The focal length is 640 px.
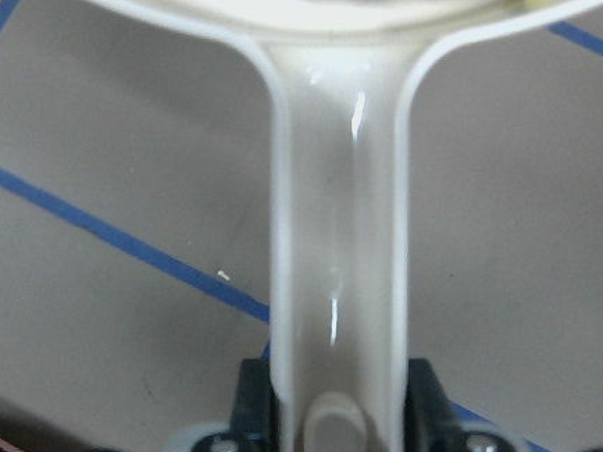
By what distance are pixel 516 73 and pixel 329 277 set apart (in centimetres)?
33.0

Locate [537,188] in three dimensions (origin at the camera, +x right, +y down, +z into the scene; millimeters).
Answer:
(147, -23, 407)

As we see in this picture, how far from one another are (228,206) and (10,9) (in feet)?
0.66

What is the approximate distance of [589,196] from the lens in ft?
1.33

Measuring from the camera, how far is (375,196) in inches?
5.83

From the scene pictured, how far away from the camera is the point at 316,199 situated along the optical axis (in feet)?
0.49

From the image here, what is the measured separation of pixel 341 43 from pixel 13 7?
0.35m

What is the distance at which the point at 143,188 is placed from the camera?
0.40 m

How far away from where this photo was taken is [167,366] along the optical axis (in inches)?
14.42

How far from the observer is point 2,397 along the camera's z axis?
355mm

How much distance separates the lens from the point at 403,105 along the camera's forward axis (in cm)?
14.4

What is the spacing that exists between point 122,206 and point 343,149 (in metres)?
0.27

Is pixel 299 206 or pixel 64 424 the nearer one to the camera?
pixel 299 206

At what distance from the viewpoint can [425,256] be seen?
0.39m

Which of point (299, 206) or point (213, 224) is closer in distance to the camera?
point (299, 206)

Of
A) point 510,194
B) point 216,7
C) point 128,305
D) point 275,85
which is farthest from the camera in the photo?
point 510,194

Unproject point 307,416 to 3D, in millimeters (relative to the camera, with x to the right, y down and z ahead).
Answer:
(1, 43, 143)

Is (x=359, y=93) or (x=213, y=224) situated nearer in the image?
(x=359, y=93)

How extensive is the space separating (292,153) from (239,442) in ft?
0.22

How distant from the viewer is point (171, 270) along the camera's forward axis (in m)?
0.38

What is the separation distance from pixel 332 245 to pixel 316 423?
0.133ft

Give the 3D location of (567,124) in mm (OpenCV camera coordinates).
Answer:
(170, -65, 420)

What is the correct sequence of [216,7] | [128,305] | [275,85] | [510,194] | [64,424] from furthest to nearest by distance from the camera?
[510,194]
[128,305]
[64,424]
[216,7]
[275,85]
